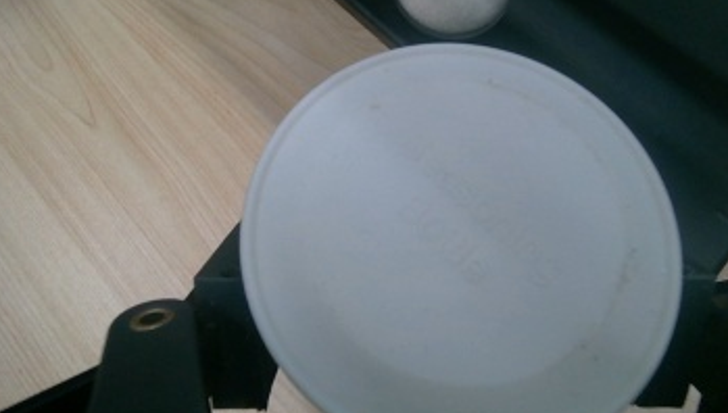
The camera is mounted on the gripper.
### quick check: point <330, 303> or point <119, 301> closer to cam?
Point <330, 303>.

### Judge whether point <243, 178> lies more than 4 inches away from the camera.
Yep.

### camera to the round white lid located at <464, 245> distance pls
Approx. 2.8 inches.

### Which is nearer in depth, point <580, 328> or point <117, 153>?
Point <580, 328>.

### What's the camera depth reading for point <268, 44>?
Approx. 10.7 inches.

### What's the distance to point <224, 224> from the camera position?
Approx. 9.3 inches.

### Judging from the image, how far is point <117, 153> from point <268, 44>?
Approx. 4.1 inches.

